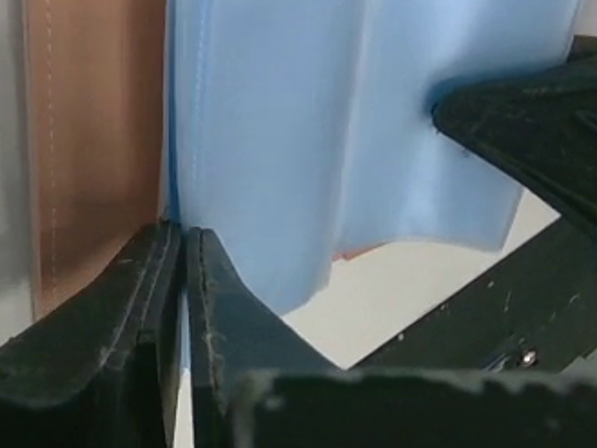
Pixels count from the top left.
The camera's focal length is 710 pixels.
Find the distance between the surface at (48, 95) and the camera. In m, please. 0.129 meters
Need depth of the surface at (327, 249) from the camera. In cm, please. 20.6 centimeters
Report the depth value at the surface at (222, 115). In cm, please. 14.9 centimeters
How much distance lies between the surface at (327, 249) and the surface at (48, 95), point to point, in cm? 10.0 centimeters
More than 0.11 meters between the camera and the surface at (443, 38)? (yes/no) yes
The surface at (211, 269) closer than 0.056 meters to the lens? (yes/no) no
